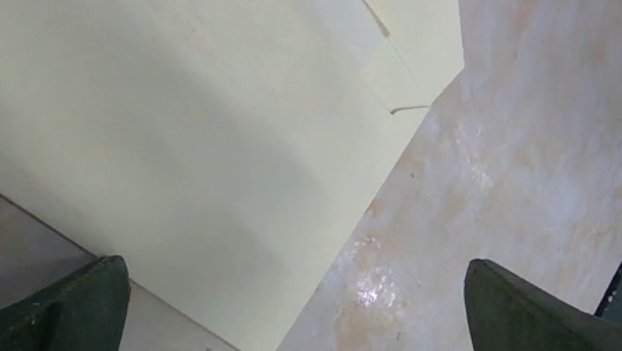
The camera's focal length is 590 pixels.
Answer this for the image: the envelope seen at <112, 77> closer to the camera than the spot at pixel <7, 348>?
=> No.
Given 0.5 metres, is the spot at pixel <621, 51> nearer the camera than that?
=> Yes.
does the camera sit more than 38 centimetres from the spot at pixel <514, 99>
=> No.
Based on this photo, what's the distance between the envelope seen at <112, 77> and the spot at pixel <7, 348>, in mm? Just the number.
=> 75
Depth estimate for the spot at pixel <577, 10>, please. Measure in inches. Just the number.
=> 10.9
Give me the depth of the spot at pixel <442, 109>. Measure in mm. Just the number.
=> 227
